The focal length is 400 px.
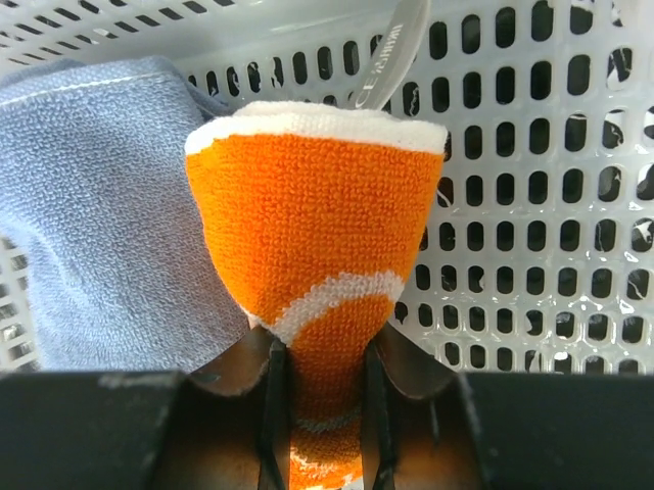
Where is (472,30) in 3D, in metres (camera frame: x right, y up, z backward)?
(0.043, 0.067, -0.121)

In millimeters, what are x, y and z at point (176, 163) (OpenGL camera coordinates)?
(-51, 28, -131)

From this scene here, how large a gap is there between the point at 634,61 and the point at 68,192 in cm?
16.9

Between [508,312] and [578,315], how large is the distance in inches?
0.87

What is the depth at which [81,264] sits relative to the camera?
0.425 feet

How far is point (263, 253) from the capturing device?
0.088m

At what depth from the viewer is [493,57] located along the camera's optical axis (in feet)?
0.392

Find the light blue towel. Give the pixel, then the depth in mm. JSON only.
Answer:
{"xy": [92, 204], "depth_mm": 126}

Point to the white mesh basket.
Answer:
[531, 204]

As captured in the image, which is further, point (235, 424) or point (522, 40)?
point (522, 40)

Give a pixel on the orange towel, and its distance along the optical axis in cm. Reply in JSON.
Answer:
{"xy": [317, 235], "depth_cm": 8.5}

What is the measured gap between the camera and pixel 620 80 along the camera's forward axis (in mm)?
111

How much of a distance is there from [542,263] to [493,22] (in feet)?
0.254

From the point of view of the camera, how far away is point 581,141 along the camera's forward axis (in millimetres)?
119

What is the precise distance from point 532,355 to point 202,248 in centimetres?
12.5

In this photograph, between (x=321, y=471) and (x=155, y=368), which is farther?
(x=155, y=368)

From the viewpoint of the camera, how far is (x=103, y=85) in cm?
12.0

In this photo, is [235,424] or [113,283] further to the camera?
[113,283]

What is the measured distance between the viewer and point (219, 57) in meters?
0.151

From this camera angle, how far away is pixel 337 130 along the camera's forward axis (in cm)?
8.0
